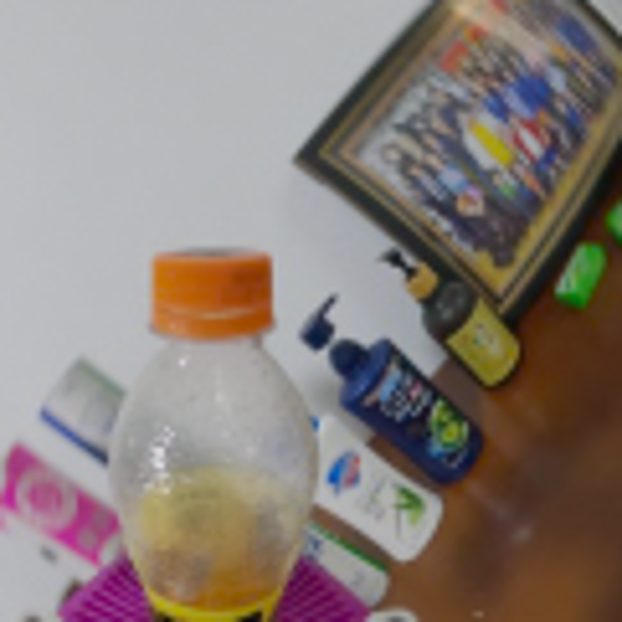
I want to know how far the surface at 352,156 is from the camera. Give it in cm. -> 53.9
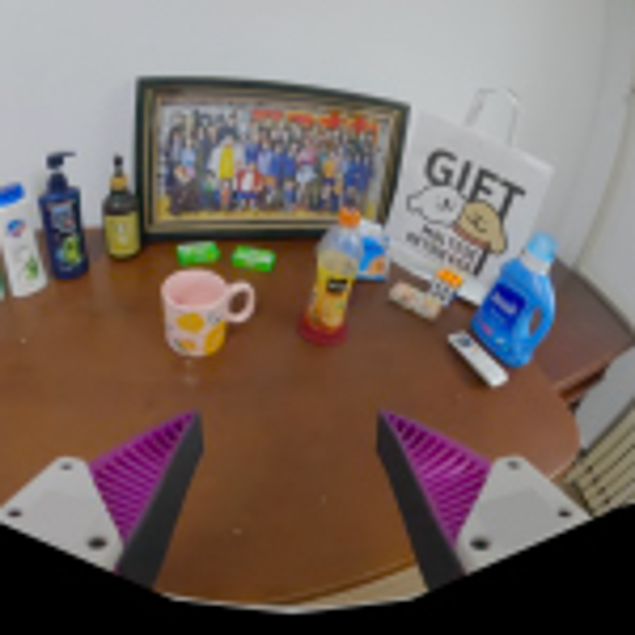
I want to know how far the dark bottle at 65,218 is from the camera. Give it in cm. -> 50.9
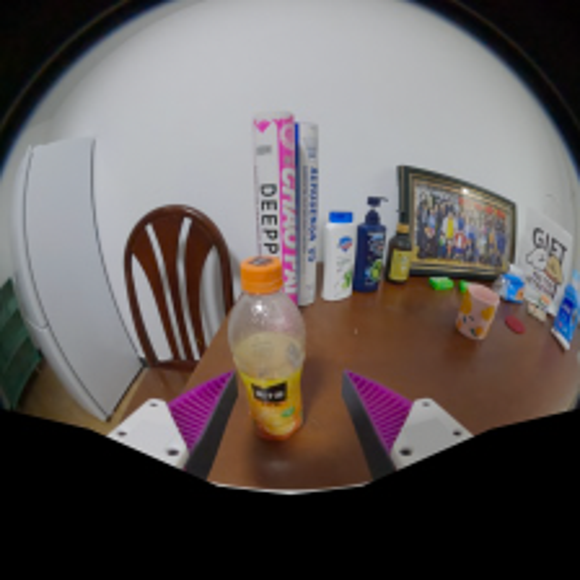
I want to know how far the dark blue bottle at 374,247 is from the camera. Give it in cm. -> 50.9
